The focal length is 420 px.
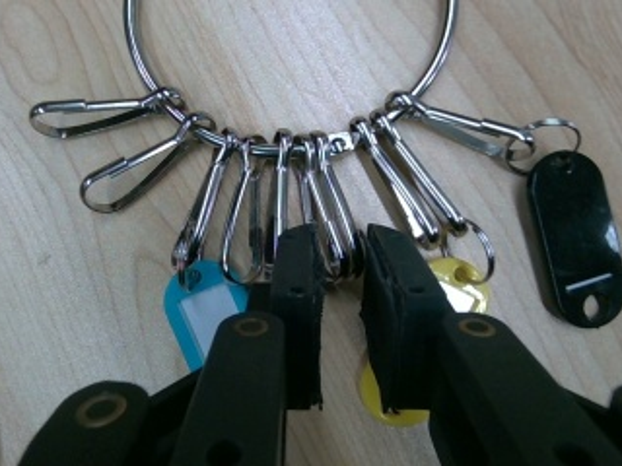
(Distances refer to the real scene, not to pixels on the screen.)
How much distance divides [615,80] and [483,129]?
39 millimetres

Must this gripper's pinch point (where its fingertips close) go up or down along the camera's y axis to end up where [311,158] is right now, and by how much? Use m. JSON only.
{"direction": "up", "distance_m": 0.026}

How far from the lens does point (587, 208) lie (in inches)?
4.36

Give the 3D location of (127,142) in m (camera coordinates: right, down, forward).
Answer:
(-0.050, -0.024, 0.113)

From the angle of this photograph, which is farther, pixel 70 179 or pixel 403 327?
pixel 70 179

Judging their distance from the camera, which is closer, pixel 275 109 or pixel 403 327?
pixel 403 327

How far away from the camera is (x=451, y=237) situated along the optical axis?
114mm

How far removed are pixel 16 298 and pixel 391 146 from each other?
0.109 m

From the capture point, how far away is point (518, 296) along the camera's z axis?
114 mm

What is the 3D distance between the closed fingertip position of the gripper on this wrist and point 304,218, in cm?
1.4

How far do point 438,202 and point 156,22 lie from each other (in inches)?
3.55

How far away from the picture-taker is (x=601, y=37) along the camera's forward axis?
0.376 ft

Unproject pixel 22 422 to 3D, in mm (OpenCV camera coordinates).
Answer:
(-78, 51, 112)

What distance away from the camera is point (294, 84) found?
0.373 ft

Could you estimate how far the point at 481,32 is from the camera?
114 millimetres

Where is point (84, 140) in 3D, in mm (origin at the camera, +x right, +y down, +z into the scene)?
(-61, -25, 113)

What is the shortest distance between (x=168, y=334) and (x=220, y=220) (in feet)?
0.111

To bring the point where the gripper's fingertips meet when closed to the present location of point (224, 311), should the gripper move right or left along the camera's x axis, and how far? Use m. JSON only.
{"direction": "left", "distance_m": 0.027}

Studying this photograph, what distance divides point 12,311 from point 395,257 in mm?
103

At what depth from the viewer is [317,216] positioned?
0.378 ft

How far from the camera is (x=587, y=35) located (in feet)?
0.376

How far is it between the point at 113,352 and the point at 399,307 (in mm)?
81

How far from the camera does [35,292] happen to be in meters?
0.112

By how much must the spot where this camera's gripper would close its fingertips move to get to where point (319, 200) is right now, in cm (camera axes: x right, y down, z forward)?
(-0.5, -1.5, 0.1)
